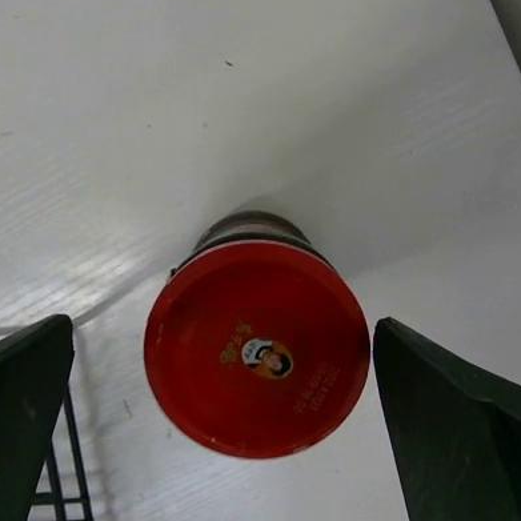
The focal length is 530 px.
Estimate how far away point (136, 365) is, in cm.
29.3
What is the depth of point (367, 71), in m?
0.264
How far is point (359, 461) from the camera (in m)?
0.300
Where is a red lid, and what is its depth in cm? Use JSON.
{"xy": [257, 351], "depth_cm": 15.3}
